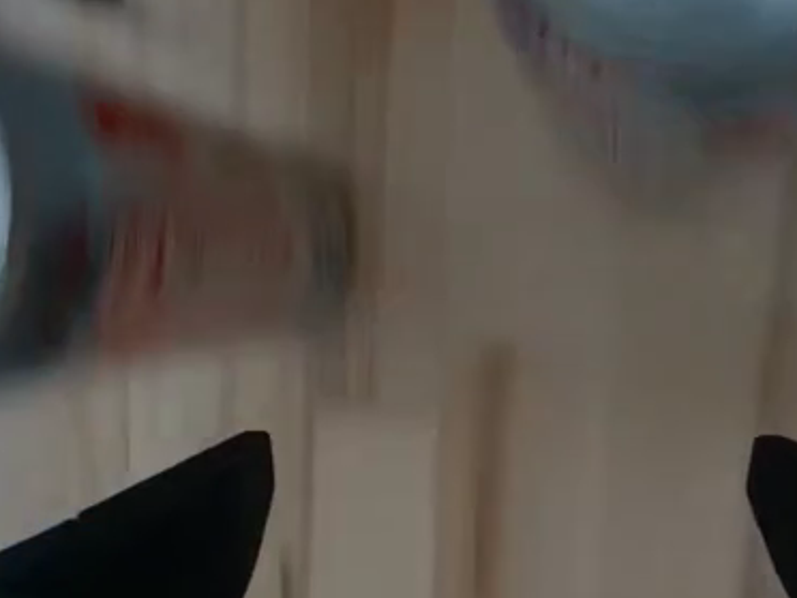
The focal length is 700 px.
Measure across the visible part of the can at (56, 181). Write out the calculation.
True size ≈ 4.9 cm
Opposite edges: (56, 69), (56, 361)
Apparent size = 361 - 69 = 292 px
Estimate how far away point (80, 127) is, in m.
0.112
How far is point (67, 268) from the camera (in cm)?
11.1
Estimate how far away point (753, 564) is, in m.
0.200
